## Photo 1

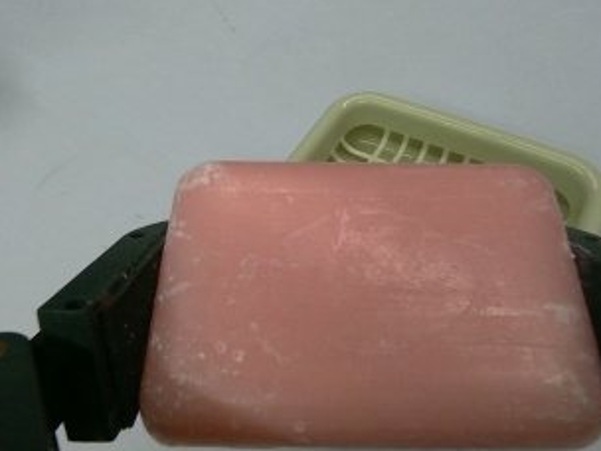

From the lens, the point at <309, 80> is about twenty-six centimetres away.
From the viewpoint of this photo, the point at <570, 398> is six centimetres away.
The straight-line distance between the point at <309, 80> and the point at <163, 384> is twenty-three centimetres.
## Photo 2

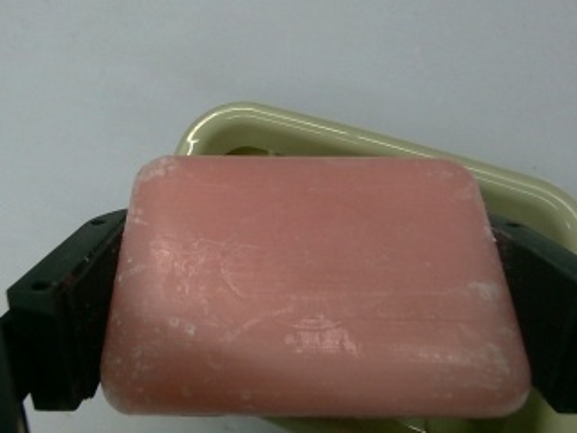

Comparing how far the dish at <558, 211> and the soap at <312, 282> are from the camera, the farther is the dish.
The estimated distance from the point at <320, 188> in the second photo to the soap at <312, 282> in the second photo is two centimetres.
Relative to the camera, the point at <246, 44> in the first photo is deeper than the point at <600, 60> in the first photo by six centimetres.
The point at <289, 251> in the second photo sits seven centimetres from the camera.
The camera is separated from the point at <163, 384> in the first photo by seven centimetres.
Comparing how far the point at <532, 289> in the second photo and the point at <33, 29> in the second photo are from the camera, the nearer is the point at <532, 289> in the second photo.
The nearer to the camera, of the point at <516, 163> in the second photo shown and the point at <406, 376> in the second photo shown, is the point at <406, 376> in the second photo shown.
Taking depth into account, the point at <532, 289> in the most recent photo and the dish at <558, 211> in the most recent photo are five centimetres apart.
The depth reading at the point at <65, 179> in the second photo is sixteen centimetres.
